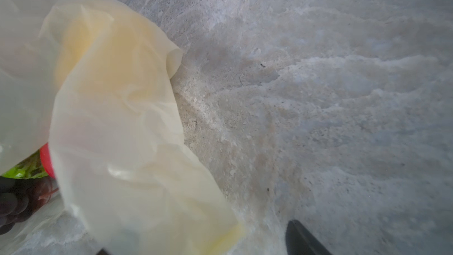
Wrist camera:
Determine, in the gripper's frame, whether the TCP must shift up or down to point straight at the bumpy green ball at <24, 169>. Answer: down
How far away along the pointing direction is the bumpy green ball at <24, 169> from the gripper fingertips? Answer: 0.071 m
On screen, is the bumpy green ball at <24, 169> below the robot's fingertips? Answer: no
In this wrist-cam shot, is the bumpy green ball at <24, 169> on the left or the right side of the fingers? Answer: left
